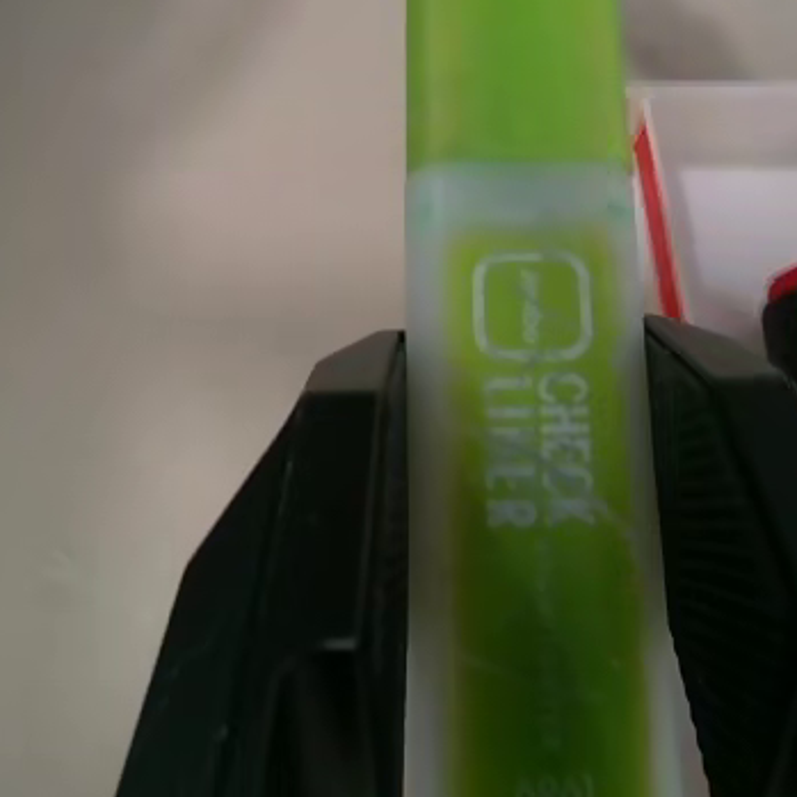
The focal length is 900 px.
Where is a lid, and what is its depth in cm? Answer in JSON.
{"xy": [514, 46], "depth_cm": 9.6}
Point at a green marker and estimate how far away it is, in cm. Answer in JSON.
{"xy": [540, 727], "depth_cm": 7.6}
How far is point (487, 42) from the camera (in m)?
0.10
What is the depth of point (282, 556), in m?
0.06
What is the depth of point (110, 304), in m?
0.16
